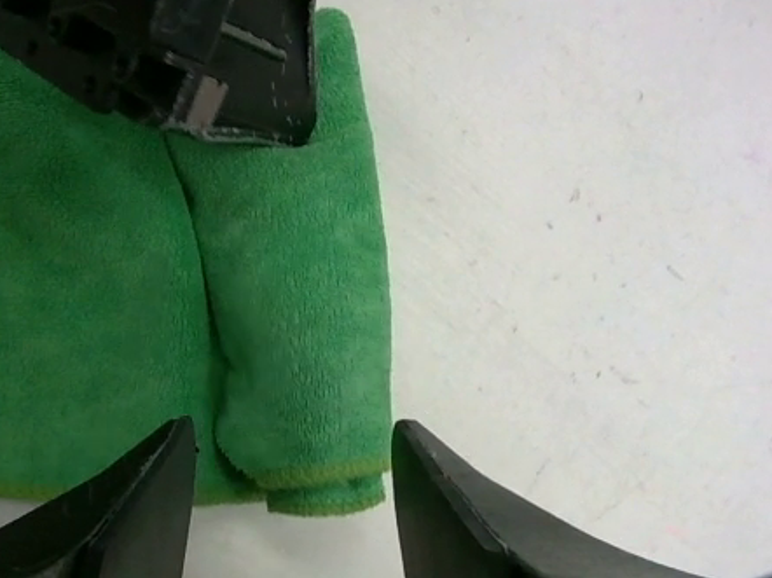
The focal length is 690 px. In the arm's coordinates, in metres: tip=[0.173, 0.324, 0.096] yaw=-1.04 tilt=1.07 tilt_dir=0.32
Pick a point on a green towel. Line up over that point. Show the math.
Green towel: at (72, 240)
Spot straight below the gripper: (230, 443)
Gap right in the image: about -0.046 m
Gap up in the image: about 0.058 m
Image right, in the arm's axes = (cos(yaw), sin(yaw)) = (cos(-1.04), sin(-1.04)) = (0.506, -0.862)
Image up, in the arm's axes = (-sin(yaw), cos(yaw)) = (0.862, 0.506)
Move = gap right * image right + gap up * image up = -0.046 * (0.506, -0.862) + 0.058 * (0.862, 0.506) = (0.027, 0.069) m
Goal = tip + move = (0.173, 0.324) + (0.027, 0.069) = (0.200, 0.393) m
Length of the move = sqrt(0.027^2 + 0.069^2) = 0.074 m
Lined up already (within 0.02 m)? 0.074 >= 0.02, so no
